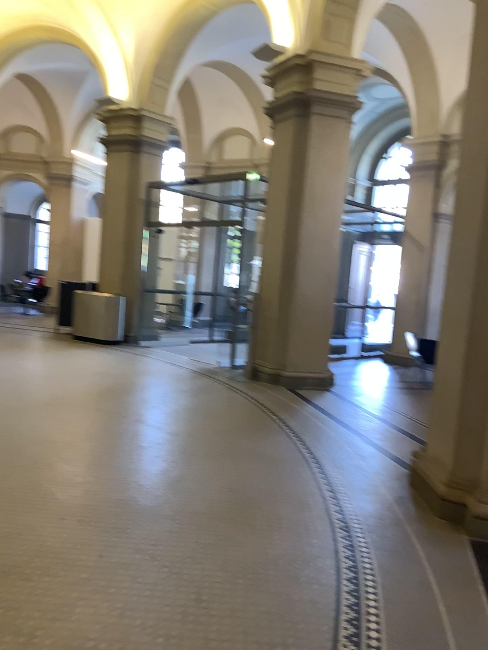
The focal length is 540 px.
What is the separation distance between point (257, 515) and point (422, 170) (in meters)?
2.91

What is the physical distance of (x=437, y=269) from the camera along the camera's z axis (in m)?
4.09

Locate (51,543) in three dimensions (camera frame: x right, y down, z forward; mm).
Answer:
(-1043, 1225, 2930)

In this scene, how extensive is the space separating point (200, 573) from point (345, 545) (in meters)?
0.93

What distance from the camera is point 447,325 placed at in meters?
3.74

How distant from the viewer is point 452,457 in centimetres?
376

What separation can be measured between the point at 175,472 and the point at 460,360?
2.21 meters

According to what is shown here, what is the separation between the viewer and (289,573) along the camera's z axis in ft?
9.26

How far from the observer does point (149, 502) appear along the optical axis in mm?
3535

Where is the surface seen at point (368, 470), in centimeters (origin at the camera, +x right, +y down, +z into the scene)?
(103, 125, 445)

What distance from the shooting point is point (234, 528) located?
3.27 meters

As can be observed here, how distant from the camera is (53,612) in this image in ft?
7.78

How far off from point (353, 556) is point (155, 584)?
115 centimetres

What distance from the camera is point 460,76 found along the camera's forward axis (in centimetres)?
398

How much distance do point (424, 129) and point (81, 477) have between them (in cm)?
368

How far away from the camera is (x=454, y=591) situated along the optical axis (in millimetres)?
2799

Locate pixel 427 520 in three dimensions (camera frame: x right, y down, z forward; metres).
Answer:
(1.23, 1.35, 3.60)
